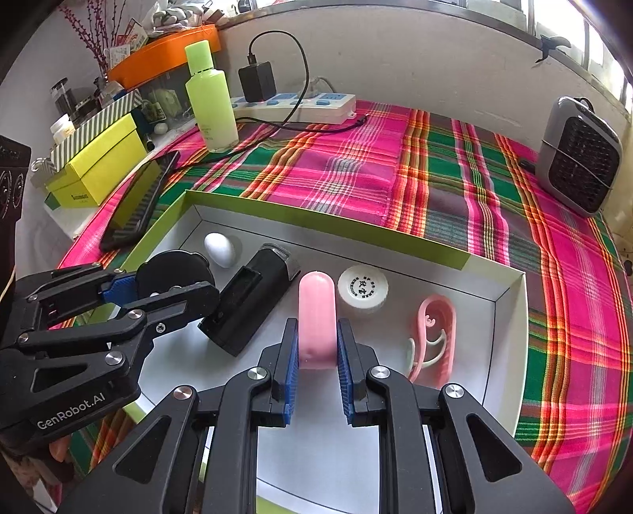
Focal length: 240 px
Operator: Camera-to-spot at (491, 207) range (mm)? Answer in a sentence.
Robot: Along the camera's viewing axis, the spot at (491, 207) is 176 mm out.
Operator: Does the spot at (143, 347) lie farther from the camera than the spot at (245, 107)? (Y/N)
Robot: N.
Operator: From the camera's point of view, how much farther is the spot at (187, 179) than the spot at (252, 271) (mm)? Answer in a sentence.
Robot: Behind the spot at (252, 271), at a greater camera distance, sits the spot at (187, 179), by 116 mm.
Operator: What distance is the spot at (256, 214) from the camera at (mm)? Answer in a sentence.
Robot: The spot at (256, 214) appears at a camera distance of 159 mm.
